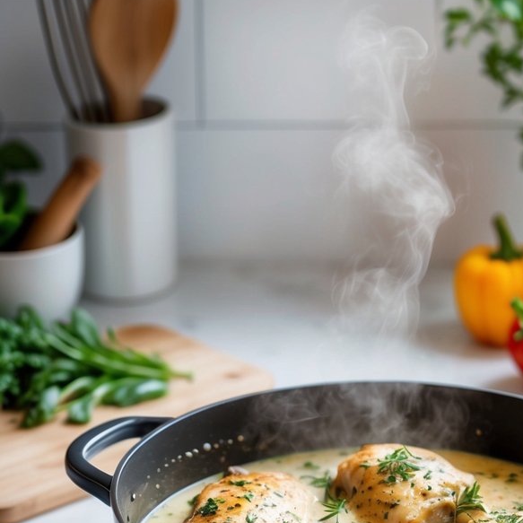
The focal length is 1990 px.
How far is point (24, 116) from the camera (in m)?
1.563
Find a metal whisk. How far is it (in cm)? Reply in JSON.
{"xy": [72, 48], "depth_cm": 153.5}
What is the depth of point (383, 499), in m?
1.136
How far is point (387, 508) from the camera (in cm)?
113.3
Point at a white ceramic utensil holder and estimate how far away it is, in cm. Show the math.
Position in the image: (130, 205)
Opposite edges: (130, 299), (147, 99)
Apparent span = sqrt((147 - 130)^2 + (299 - 99)^2) = 201 px
Physical span: about 15.4 cm
Depth = focal length * physical span / apparent span = 1990 * 15.4 / 201 = 152.5 cm
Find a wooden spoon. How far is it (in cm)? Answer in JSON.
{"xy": [131, 33], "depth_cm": 148.2}
